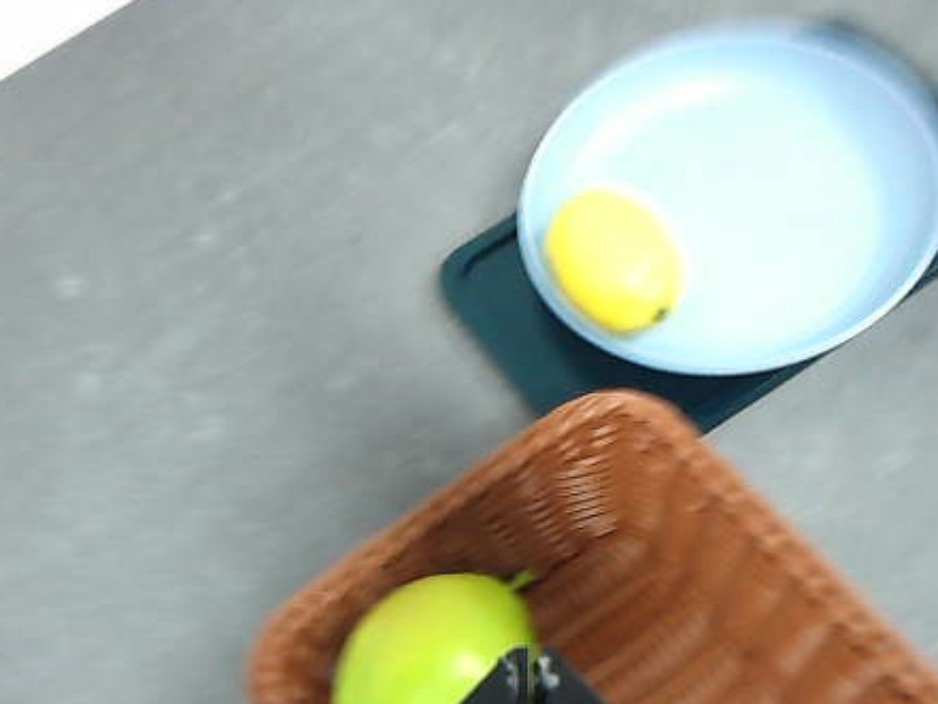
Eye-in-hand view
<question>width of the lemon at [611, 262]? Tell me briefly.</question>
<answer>The width of the lemon at [611, 262] is 7.1 cm.</answer>
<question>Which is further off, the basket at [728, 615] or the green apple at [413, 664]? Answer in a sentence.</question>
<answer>From the camera's viewpoint, the farther of the basket at [728, 615] and the green apple at [413, 664] is the basket.</answer>
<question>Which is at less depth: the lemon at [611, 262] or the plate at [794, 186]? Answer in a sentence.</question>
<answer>In the comparison between the lemon at [611, 262] and the plate at [794, 186], the closer to the camera is the lemon.</answer>
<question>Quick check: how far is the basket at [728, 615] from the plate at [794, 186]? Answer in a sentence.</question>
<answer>The Euclidean distance from the basket at [728, 615] to the plate at [794, 186] measures 24.7 cm.</answer>
